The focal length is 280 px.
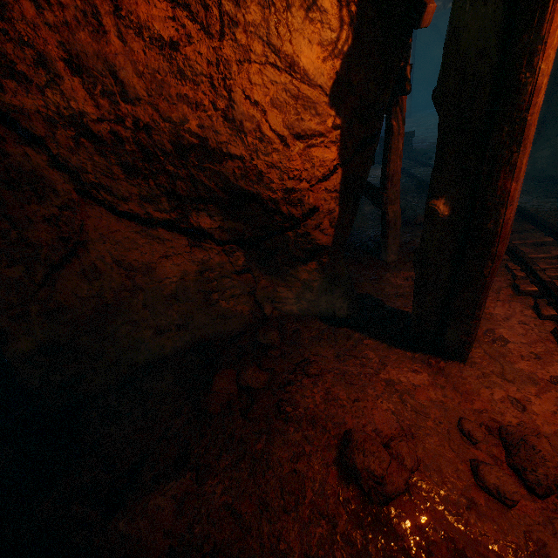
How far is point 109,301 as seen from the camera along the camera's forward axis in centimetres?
270

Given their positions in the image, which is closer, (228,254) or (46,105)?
(46,105)

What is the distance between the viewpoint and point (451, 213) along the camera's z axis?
1998 millimetres

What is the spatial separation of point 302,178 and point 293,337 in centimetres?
180

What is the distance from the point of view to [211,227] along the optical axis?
2.62 meters

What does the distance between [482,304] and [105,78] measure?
3125 millimetres

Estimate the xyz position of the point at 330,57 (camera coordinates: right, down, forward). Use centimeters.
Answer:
(35, -148, 187)

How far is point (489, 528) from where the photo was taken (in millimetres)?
1625

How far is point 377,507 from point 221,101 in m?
2.80

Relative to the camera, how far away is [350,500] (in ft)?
5.79

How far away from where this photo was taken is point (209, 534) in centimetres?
180

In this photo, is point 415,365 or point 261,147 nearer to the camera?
point 261,147

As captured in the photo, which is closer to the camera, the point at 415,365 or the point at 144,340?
the point at 415,365

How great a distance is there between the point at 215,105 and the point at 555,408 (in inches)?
132

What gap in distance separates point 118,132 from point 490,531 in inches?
136

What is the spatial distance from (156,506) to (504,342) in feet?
10.6

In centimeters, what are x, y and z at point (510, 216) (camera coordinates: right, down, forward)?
(148, -40, 179)

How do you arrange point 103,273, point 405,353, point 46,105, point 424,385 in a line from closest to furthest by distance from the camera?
point 46,105
point 424,385
point 103,273
point 405,353

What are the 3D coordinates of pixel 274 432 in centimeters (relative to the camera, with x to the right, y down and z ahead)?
(-4, 120, 219)

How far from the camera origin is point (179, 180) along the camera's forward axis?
2.25 m

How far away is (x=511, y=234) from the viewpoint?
14.0 feet

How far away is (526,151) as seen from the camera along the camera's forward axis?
1.61 m

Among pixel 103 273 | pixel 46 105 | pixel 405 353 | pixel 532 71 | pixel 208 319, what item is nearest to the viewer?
pixel 532 71
